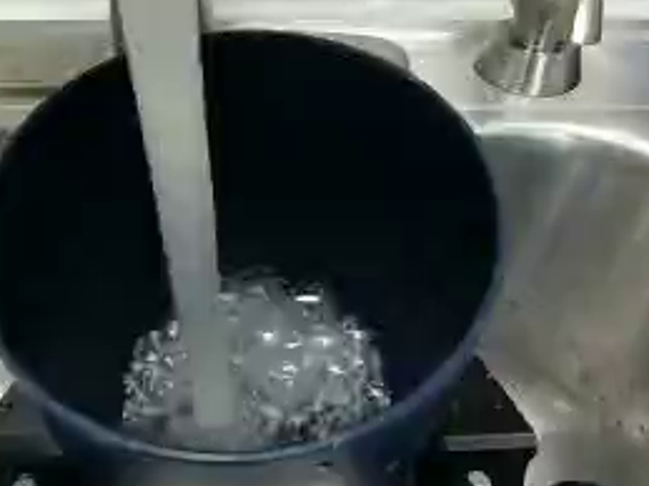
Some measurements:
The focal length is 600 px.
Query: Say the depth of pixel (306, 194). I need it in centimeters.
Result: 14.4 cm
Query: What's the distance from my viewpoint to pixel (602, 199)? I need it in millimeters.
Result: 316 mm
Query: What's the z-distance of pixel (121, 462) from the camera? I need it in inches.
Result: 3.2 in
